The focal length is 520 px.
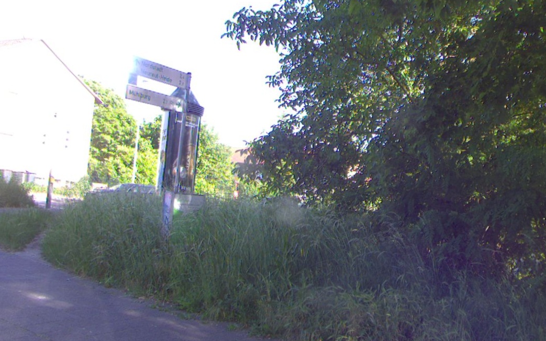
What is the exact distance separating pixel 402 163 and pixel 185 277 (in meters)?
3.80

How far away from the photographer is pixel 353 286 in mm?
5905

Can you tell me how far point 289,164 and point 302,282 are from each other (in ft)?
18.5

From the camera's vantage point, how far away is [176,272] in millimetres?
6826

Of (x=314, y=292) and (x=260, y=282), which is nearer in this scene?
(x=314, y=292)

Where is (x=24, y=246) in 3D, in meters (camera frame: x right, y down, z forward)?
(-4.27, 1.30, 9.66)

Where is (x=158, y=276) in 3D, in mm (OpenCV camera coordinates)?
(-1469, 1339, 6948)

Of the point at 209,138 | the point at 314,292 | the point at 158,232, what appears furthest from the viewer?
the point at 209,138

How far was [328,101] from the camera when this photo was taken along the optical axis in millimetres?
10440

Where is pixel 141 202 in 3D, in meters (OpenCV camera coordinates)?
(-2.43, 0.59, 10.14)

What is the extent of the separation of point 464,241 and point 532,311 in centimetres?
217

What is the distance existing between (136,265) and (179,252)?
2.34 ft

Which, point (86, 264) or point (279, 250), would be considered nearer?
point (279, 250)

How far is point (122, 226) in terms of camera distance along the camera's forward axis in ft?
26.5

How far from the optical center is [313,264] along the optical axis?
283 inches

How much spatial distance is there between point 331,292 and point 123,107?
249 feet

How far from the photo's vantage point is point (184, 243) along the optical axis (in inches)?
287

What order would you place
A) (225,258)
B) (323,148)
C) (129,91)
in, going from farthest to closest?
(323,148) → (129,91) → (225,258)

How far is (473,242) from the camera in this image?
803cm

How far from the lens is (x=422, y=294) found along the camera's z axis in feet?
18.0

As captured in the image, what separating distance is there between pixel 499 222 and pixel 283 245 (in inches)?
118

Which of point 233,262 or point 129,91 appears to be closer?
point 233,262

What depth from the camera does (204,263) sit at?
6.96 m
